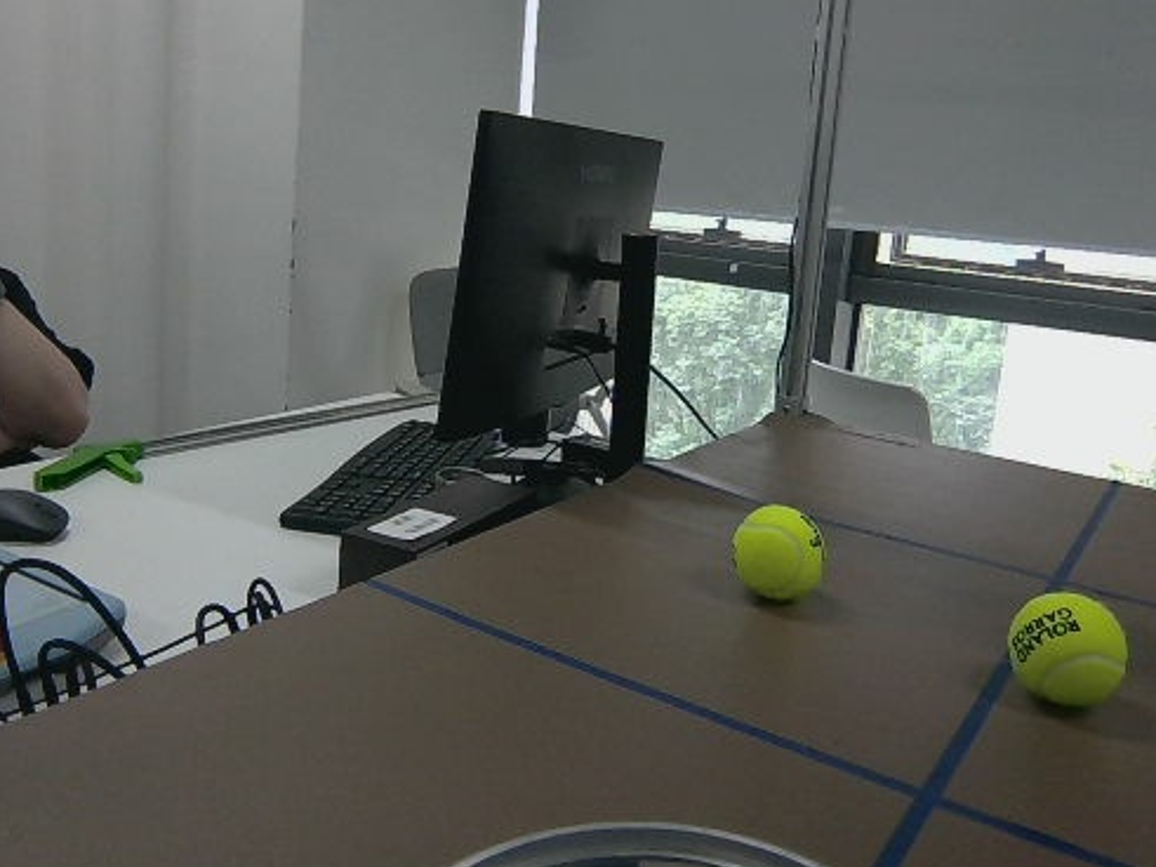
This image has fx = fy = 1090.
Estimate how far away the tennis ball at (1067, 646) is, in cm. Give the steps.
True span ≈ 6.7 cm
Opposite edges: (1067, 592), (1067, 705)
Span in pixels = 705 − 592 = 113 px
Distance = focal length × true span / span in pixels = 1090 × 6.7 / 113 = 64.6 cm
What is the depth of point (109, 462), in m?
1.319
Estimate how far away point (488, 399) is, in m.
1.098
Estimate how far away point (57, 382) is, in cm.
143.5
